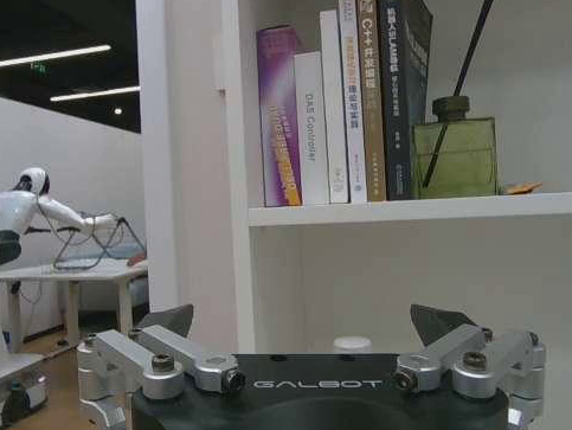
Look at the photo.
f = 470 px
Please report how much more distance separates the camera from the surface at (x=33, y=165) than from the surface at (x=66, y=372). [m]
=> The difference in camera distance, the surface at (x=33, y=165) minus the surface at (x=66, y=372), is 0.96 meters.
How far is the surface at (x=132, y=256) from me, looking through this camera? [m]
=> The range from the camera to the surface at (x=132, y=256) is 3.78 meters.
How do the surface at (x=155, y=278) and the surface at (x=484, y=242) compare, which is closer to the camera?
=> Of the surface at (x=155, y=278) and the surface at (x=484, y=242), the lower depth value goes to the surface at (x=484, y=242).
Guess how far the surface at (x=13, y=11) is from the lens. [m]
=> Measured from the camera, the surface at (x=13, y=11) is 5.84 meters away.
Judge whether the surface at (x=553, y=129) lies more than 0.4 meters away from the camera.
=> Yes
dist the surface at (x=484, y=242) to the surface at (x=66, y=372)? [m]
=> The Euclidean distance from the surface at (x=484, y=242) to the surface at (x=66, y=372) measures 3.27 meters.
